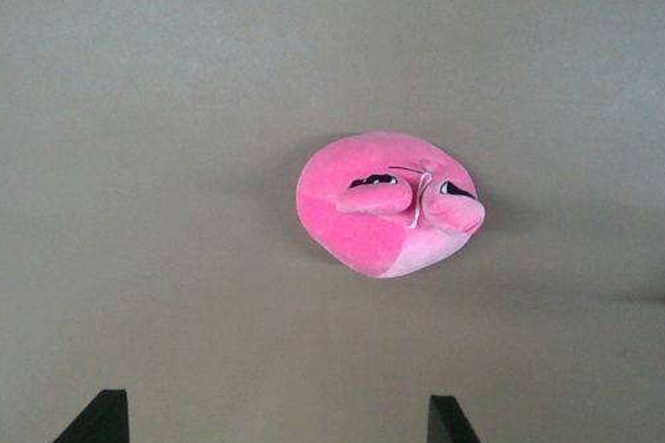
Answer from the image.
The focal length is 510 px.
Query: Is the pink toy at (387, 201) more than 27 cm wide, edge to edge? Yes or no?
Result: no
